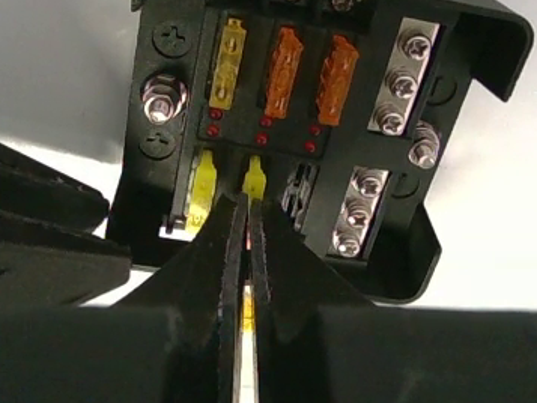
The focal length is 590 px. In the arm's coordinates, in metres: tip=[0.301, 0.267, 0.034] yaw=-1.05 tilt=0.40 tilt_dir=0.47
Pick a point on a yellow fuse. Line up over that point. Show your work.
Yellow fuse: at (232, 36)
Going straight down, the gripper lands at: (237, 153)
Error right in the image ≈ 0.000 m
Error up in the image ≈ 0.043 m
Image right, in the arm's axes = (cos(yaw), sin(yaw)) = (cos(-1.05), sin(-1.05)) = (0.498, -0.867)
Image up, in the arm's axes = (-sin(yaw), cos(yaw)) = (0.867, 0.498)
Move = error right × image right + error up × image up = 0.000 × (0.498, -0.867) + 0.043 × (0.867, 0.498) = (0.037, 0.021) m
Target = tip + move = (0.301, 0.267) + (0.037, 0.021) = (0.338, 0.288) m
Length of the move = √(0.037² + 0.021²) = 0.043 m
Lined up already (within 0.02 m)? 0.043 ≥ 0.02, so no
